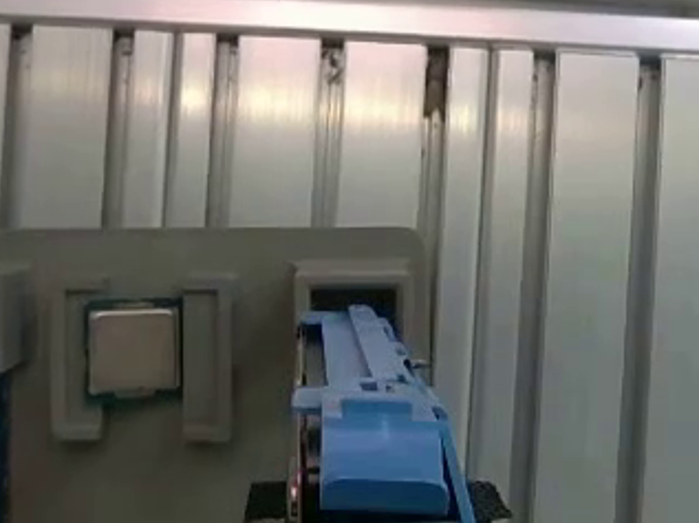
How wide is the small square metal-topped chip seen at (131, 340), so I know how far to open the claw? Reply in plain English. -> It measures about 0.031m.
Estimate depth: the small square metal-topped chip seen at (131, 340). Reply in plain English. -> The depth is 0.312m.
